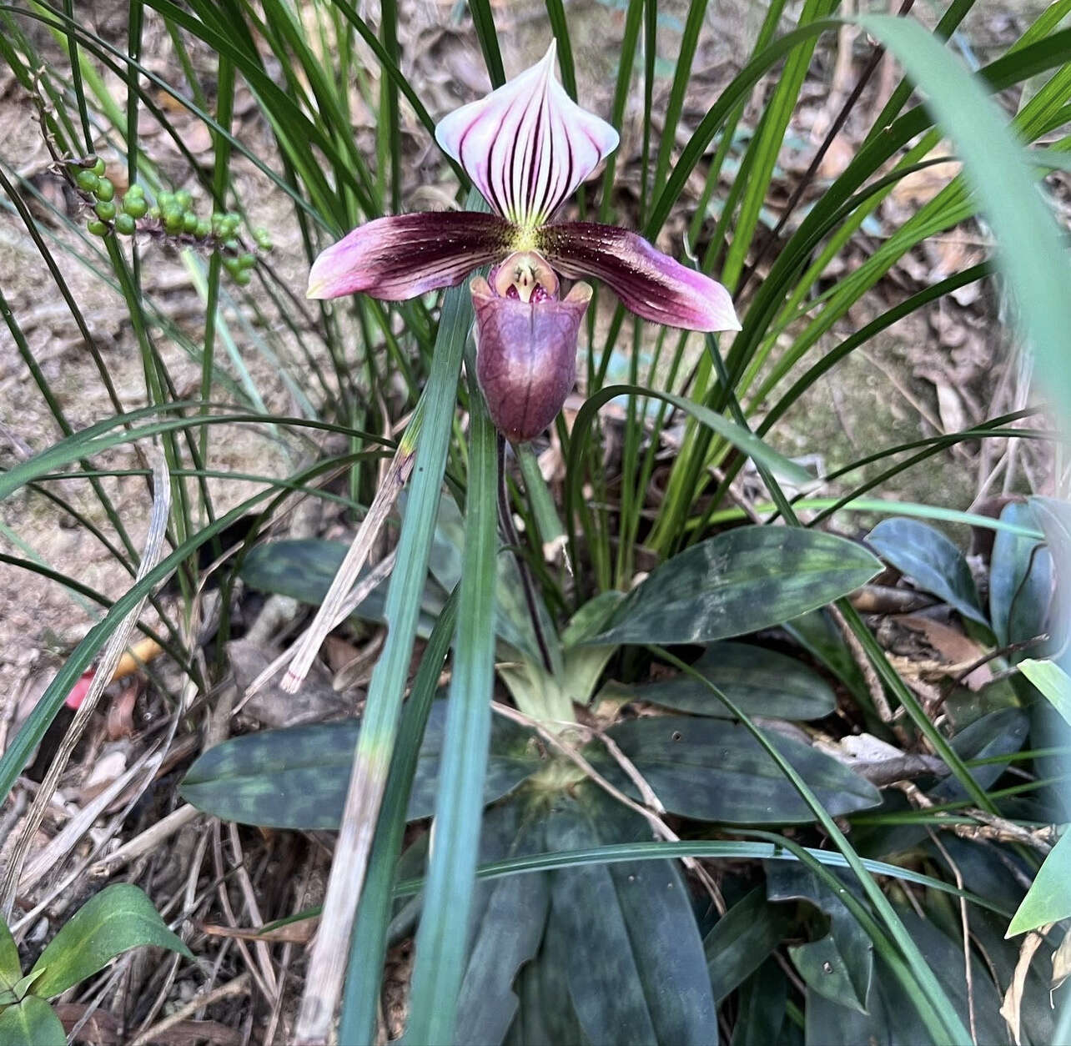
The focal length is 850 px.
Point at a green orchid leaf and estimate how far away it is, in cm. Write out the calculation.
Position in the image: (321, 773)
Opposite edges: (180, 789), (536, 754)
Apparent size = √((536 - 180)² + (789 - 754)²) = 358 px
Physical size ≈ 9.3 cm
Depth = focal length × physical size / apparent size = 850 × 9.3 / 358 = 22.1 cm
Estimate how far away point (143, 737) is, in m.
0.274
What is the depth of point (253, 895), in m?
0.250
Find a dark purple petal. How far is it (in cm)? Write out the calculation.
Position in the image: (410, 253)
Opposite edges: (309, 278), (515, 230)
Apparent size = √((515 - 309)² + (278 - 230)²) = 212 px
Physical size ≈ 4.8 cm
Depth = focal length × physical size / apparent size = 850 × 4.8 / 212 = 19.2 cm
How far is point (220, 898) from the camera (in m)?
0.252
